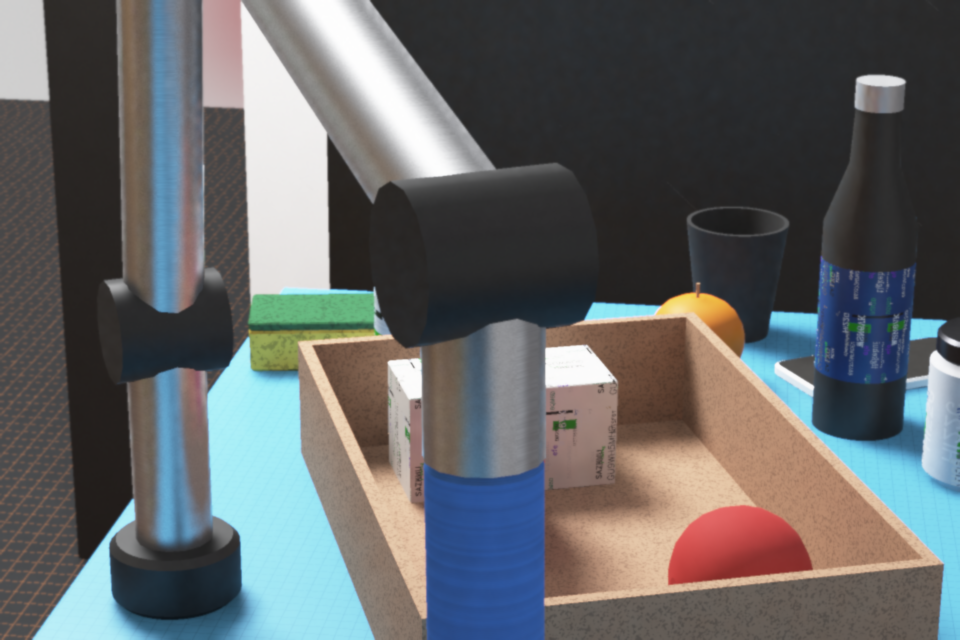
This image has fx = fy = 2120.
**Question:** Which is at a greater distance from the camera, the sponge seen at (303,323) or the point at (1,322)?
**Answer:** point at (1,322)

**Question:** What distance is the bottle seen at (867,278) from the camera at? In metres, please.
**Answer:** 1.34

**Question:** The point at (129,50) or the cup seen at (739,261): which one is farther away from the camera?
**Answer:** cup seen at (739,261)

